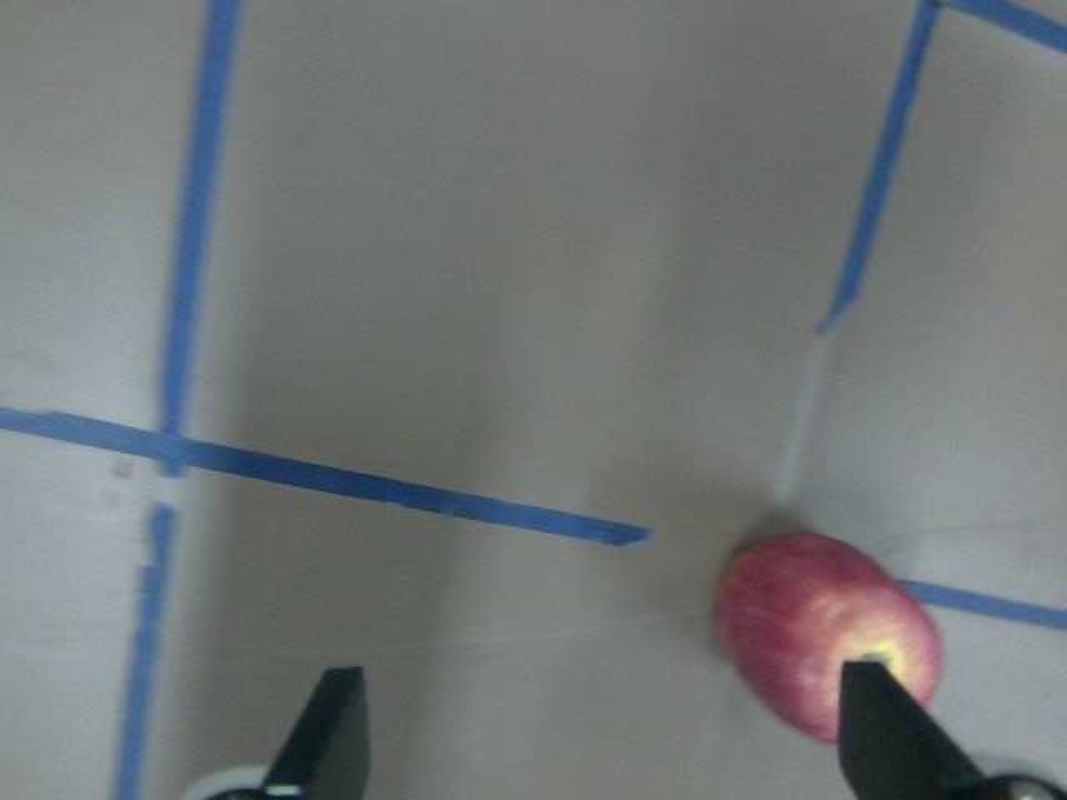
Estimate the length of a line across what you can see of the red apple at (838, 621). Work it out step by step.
Real span: about 6.5 cm
Opposite edges: (762, 698), (886, 574)
Span in the image = sqrt((886 - 762)^2 + (698 - 574)^2) = 175 px
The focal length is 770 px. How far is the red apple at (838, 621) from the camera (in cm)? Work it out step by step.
Depth = focal length * real span / span in the image = 770 * 6.5 / 175 = 28.6 cm
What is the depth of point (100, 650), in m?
0.292
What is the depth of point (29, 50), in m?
0.248
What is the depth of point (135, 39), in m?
0.252
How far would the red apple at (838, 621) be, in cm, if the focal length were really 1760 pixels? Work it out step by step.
Depth = focal length * real span / span in the image = 1760 * 6.5 / 175 = 65.4 cm
